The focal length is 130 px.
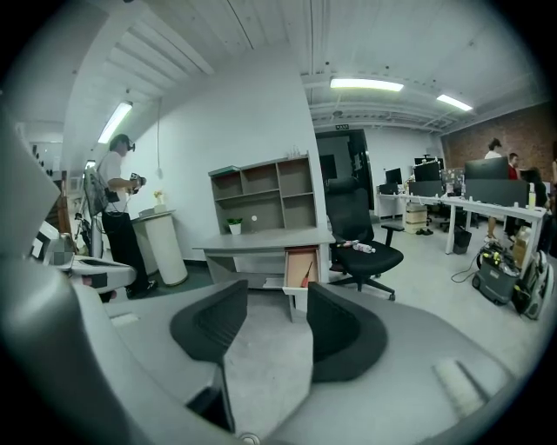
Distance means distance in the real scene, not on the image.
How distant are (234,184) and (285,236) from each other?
2.513 ft

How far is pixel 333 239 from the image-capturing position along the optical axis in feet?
2.561

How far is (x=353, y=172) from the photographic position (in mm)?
3609

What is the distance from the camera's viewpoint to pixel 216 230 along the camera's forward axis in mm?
1439

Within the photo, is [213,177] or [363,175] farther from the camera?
[363,175]

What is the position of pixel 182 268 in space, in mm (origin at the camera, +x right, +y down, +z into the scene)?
(-1096, 554, 1283)

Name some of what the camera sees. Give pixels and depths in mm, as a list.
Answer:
- drawer (302, 267): 804 mm

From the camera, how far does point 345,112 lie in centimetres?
244.6

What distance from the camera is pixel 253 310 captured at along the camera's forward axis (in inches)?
47.28

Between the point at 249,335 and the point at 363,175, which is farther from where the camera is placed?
the point at 363,175

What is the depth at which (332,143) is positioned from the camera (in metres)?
3.603

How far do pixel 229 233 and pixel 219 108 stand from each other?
1.431 m

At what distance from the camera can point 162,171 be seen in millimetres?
1485

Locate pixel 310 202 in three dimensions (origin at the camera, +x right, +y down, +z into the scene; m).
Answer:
(0.301, -0.158, 1.179)

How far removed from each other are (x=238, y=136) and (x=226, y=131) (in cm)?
17.5

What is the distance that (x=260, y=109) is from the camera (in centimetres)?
108.5

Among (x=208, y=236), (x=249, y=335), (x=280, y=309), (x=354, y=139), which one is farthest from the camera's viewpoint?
(x=354, y=139)

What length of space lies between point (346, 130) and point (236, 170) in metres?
3.665
